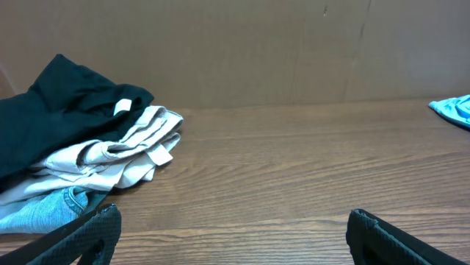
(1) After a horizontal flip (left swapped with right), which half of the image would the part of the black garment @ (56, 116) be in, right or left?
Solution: right
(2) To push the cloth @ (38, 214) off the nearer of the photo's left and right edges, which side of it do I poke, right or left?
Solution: right
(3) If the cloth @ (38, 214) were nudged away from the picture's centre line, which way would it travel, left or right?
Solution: left
